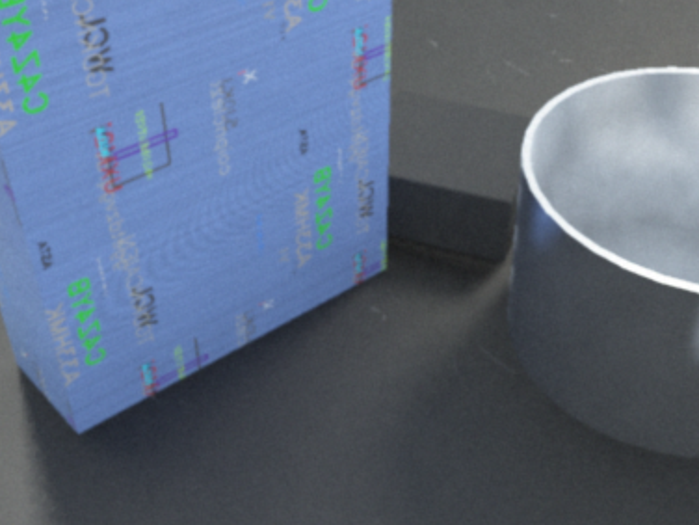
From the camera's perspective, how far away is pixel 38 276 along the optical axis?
414 millimetres

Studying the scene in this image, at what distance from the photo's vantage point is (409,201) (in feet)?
1.829

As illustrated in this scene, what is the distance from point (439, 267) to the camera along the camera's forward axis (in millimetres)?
557

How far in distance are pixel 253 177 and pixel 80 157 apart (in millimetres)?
83

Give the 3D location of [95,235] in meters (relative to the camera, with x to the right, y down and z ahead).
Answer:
(-0.097, -0.010, 0.422)

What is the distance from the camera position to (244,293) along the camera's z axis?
0.494m

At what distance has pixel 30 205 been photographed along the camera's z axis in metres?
0.396

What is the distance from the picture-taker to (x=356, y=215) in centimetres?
51.7

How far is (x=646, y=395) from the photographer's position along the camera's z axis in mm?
442

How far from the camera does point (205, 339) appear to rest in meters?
0.493

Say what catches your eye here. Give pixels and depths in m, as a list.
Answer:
- box (454, 174): 0.553 m

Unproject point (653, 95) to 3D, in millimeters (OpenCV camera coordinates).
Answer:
(150, -82, 530)
